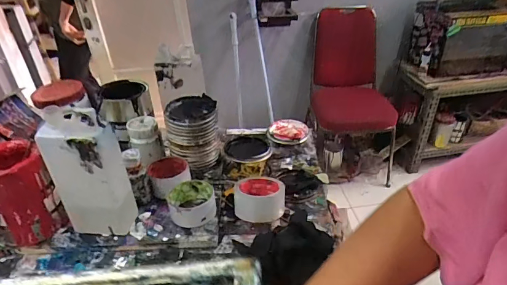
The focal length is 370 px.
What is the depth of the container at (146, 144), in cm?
77.0
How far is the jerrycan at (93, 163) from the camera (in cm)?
59.1
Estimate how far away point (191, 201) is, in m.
0.646
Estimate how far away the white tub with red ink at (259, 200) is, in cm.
68.4
